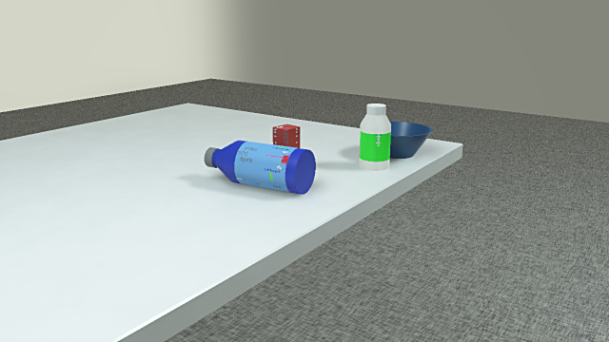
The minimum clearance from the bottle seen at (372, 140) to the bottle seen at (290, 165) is 119 mm.
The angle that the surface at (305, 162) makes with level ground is 90 deg.
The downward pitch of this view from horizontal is 17 deg.
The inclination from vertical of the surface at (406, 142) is 31 deg.
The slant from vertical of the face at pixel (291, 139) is 0 deg.
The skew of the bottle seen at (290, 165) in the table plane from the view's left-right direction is 28 deg.
